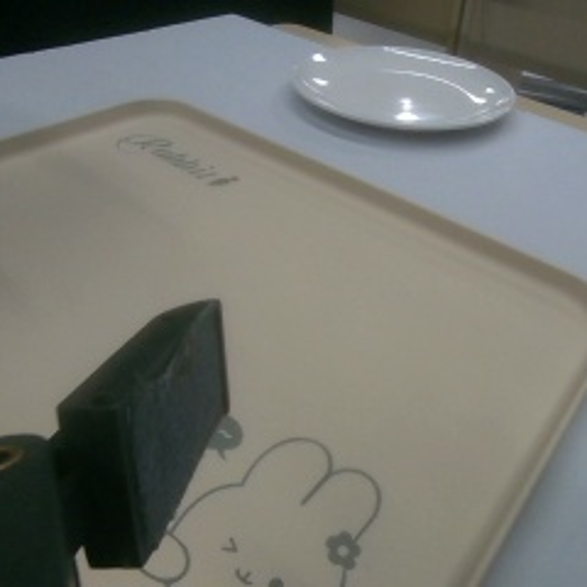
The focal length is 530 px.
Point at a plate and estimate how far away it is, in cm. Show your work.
Location: (404, 89)
Edge pixels: (297, 88), (512, 88)
Span in the image = 512 - 297 = 215 px
Physical span ≈ 19.5 cm
Depth = focal length * physical span / span in the image = 530 * 19.5 / 215 = 48.1 cm
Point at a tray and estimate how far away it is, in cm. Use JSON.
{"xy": [417, 341], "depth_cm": 25.4}
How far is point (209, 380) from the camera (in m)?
0.090
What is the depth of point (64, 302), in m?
0.253
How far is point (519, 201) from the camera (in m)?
0.364
